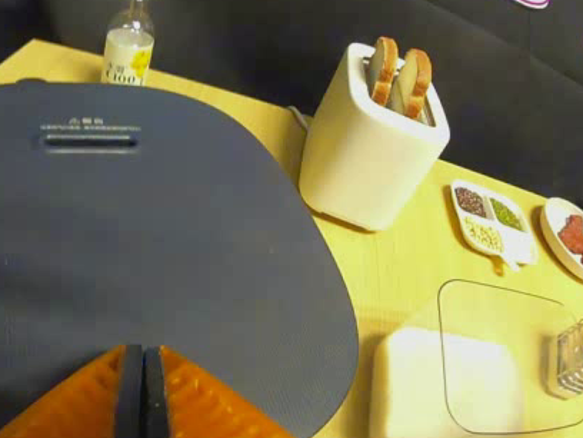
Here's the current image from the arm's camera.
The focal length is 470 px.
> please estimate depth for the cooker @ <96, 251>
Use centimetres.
16.6 cm
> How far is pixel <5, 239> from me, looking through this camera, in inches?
6.0 in
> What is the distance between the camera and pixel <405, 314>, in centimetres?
48.3 cm
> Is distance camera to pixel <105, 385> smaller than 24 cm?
Yes
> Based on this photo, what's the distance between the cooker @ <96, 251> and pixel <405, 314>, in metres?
0.391 m
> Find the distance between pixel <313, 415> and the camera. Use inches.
6.3 in
